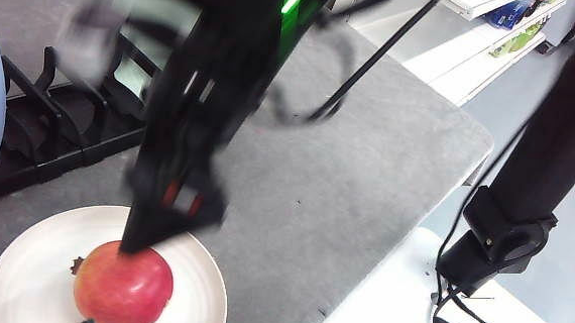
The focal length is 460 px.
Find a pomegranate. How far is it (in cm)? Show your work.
Position in the image: (123, 290)
Edge pixels: (76, 277), (169, 299)
Size in the image = √((169 - 76)² + (299 - 277)²) = 96 px
Physical size ≈ 7.7 cm
Distance = focal length · physical size / size in the image = 460 · 7.7 / 96 = 36.9 cm
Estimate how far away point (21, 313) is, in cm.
39.0
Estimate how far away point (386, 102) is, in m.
0.846
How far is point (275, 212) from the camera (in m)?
0.577
